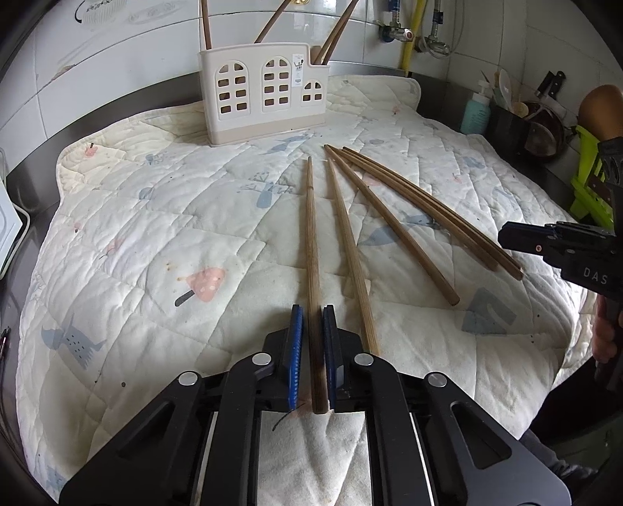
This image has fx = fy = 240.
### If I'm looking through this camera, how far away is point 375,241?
0.169 m

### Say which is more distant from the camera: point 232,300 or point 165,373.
point 232,300

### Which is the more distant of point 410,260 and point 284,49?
point 284,49

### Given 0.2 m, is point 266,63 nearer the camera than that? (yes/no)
no

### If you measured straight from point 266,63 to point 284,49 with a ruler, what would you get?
0.032 m

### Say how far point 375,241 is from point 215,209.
0.133 m

